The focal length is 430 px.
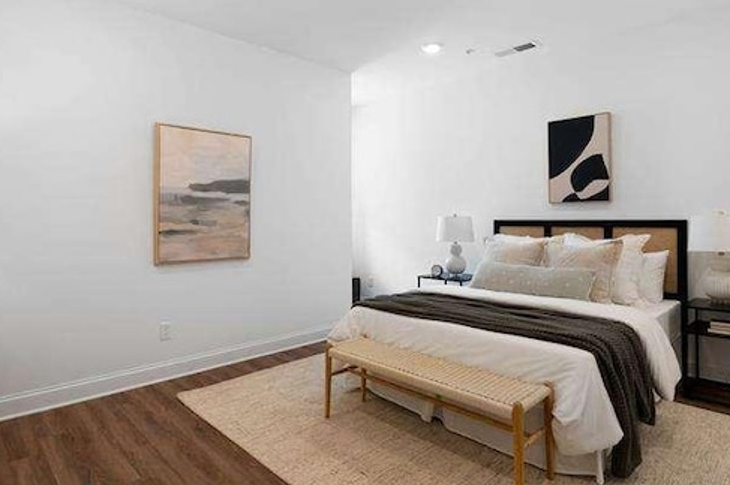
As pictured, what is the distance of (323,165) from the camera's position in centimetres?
427

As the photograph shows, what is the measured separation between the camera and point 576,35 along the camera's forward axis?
11.9 feet

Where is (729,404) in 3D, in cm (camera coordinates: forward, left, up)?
(297, -234, -105)

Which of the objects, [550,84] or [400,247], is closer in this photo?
[550,84]

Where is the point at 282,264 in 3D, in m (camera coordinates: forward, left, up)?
(3.97, 0.78, -0.20)

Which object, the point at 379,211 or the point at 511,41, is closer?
the point at 511,41

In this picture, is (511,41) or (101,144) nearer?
(101,144)

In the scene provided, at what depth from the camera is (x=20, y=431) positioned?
240 centimetres

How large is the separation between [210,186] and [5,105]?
138 centimetres

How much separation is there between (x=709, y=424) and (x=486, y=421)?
1.59 meters

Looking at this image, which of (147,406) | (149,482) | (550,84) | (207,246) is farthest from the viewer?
(550,84)

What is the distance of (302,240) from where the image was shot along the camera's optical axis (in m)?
4.13

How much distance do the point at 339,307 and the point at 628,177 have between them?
9.34 ft

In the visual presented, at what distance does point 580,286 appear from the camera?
9.78 ft

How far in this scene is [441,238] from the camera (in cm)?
441

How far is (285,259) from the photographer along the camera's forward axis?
399cm

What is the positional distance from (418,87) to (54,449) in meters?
4.63

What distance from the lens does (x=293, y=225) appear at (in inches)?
159

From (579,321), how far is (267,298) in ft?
8.18

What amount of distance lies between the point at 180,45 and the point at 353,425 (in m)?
3.01

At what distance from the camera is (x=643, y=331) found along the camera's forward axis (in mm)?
2495

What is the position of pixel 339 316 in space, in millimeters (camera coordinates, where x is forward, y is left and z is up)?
(4492, 279, -766)

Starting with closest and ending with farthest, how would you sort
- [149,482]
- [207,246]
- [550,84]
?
[149,482] → [207,246] → [550,84]
